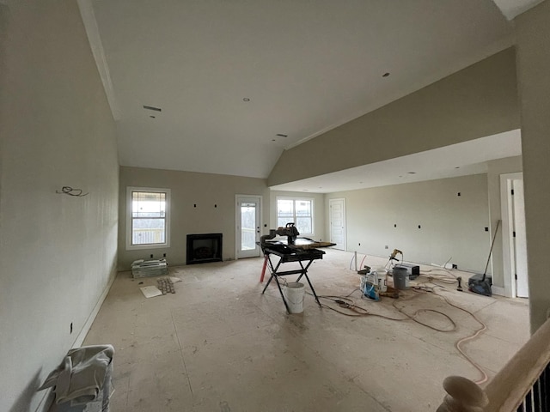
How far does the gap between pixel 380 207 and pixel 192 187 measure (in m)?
6.26

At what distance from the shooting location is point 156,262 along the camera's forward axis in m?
5.36

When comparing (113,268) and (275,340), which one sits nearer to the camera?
(275,340)

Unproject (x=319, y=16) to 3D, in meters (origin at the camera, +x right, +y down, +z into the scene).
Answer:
(0.42, -1.80, 2.01)

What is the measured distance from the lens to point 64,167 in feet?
6.01

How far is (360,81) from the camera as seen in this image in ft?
9.83

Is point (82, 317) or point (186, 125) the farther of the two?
point (186, 125)

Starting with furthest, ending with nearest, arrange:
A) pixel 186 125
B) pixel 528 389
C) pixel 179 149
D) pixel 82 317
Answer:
pixel 179 149
pixel 186 125
pixel 82 317
pixel 528 389

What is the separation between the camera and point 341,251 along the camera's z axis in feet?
26.9

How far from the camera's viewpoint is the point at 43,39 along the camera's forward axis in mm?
1424

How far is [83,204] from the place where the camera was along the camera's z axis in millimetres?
2377

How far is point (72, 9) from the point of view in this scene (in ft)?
6.02

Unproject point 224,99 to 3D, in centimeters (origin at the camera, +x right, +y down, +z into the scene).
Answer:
(-84, -176, 352)

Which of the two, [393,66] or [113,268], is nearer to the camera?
[393,66]

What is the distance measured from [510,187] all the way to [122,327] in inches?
256

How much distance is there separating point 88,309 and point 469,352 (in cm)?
445

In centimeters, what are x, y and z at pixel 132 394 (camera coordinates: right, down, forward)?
(-115, 153, 172)

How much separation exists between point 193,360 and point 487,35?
14.8 ft

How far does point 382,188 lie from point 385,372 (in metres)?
6.42

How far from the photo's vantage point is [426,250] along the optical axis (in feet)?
20.2

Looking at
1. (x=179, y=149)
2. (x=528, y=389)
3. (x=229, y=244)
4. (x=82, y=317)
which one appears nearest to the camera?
(x=528, y=389)

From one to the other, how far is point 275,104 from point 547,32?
296 cm

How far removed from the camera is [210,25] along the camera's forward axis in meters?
2.11
